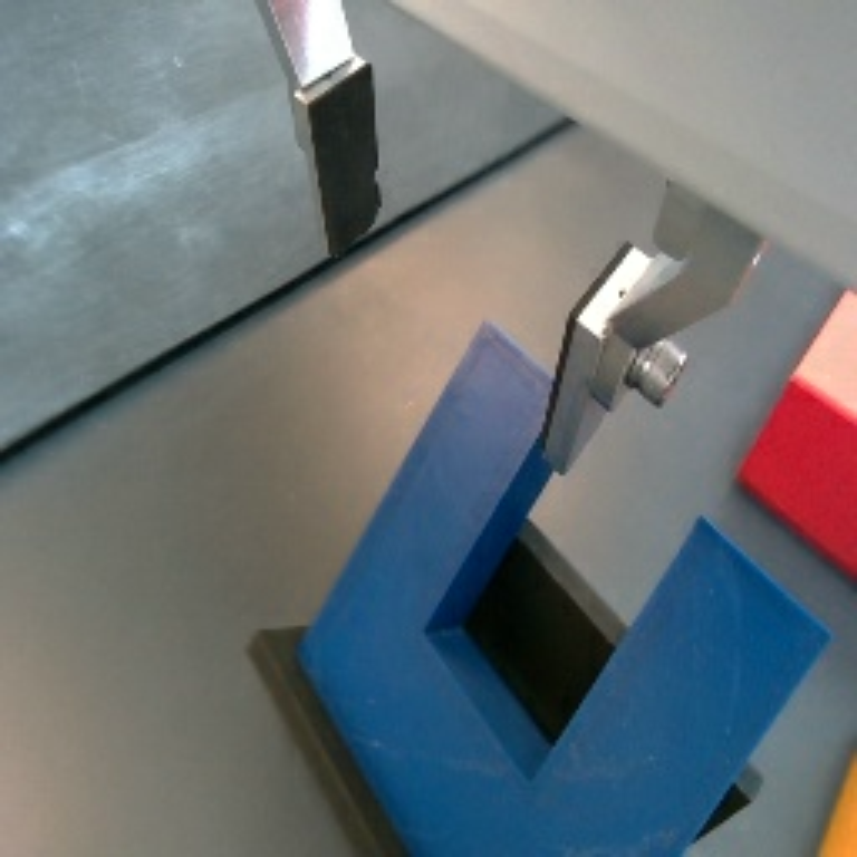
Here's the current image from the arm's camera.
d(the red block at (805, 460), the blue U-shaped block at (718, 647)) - 140 millimetres
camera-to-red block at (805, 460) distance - 215 millimetres
